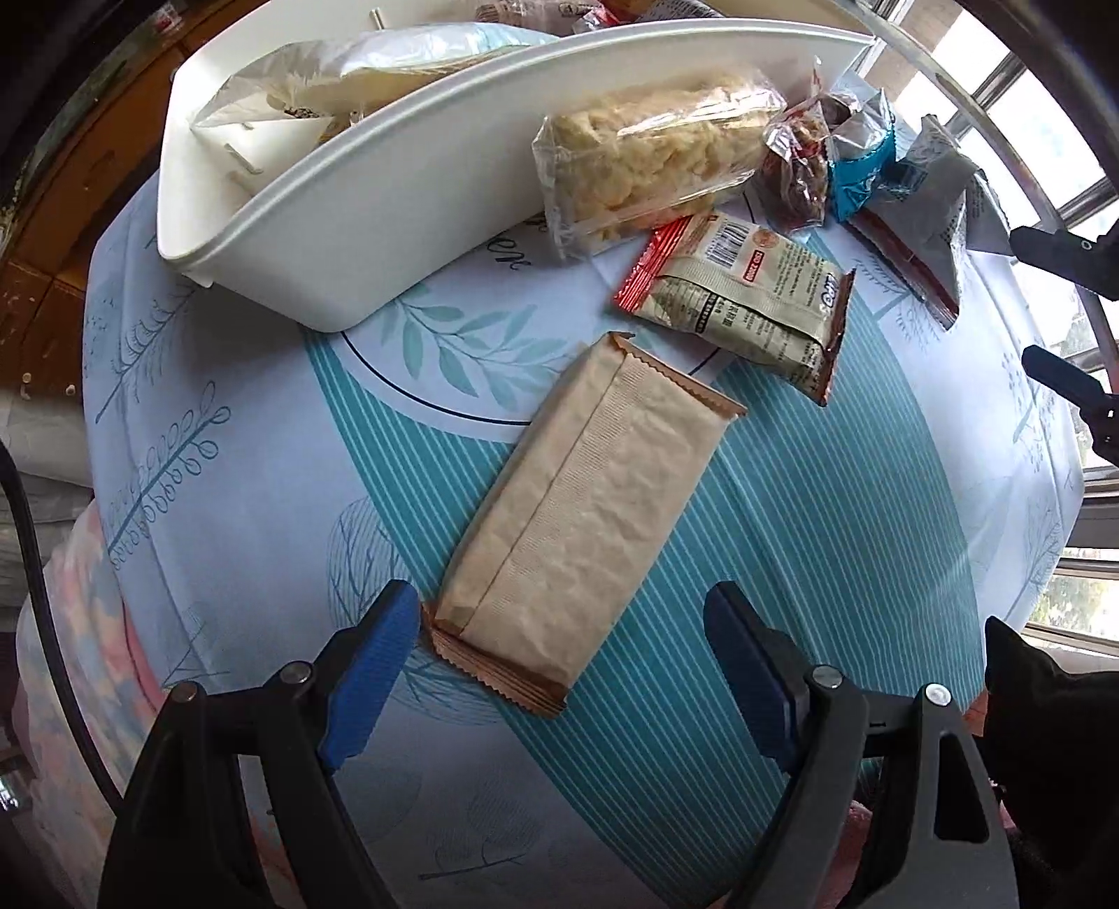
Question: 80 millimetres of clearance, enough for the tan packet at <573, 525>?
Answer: Yes

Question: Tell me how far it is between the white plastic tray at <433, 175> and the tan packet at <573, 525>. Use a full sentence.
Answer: The 3D distance between the white plastic tray at <433, 175> and the tan packet at <573, 525> comes to 115 millimetres.

